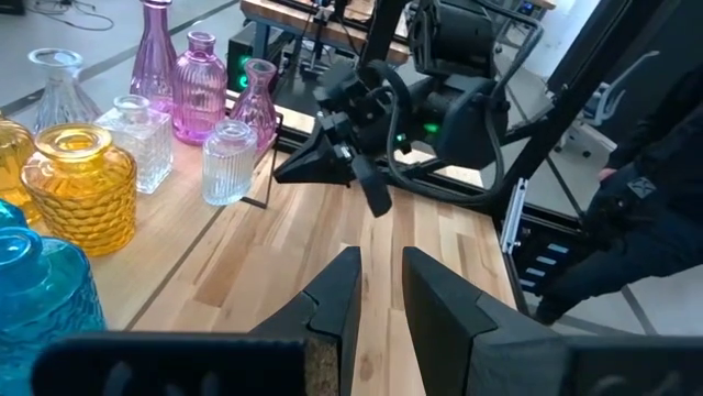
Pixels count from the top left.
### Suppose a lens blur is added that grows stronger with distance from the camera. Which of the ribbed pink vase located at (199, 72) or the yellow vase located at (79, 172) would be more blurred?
The ribbed pink vase.

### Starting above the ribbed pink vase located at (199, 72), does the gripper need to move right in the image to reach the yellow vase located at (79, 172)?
No.

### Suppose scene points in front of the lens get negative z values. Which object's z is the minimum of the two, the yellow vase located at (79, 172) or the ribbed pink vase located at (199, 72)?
The ribbed pink vase.

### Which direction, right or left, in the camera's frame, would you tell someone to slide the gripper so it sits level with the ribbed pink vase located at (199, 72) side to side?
Left.

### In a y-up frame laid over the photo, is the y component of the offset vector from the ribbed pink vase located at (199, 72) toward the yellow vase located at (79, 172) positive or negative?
Negative.

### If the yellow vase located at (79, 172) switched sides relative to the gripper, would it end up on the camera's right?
Yes.

